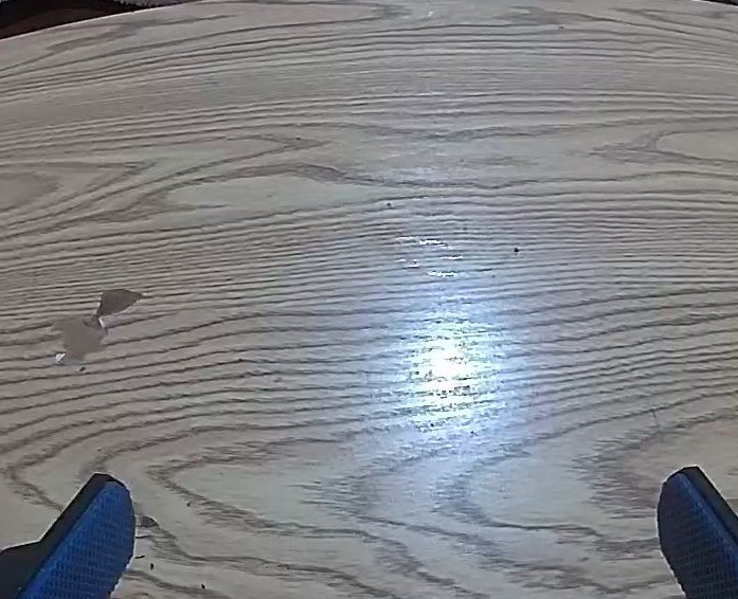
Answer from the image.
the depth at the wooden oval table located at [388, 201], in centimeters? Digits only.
28.5
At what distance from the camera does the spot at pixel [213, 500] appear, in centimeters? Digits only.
20.0
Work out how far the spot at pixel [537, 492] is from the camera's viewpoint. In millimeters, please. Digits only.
198
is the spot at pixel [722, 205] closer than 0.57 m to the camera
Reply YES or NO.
YES
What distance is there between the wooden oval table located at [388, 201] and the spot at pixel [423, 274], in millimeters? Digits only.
45
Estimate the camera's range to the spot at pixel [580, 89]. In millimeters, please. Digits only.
344
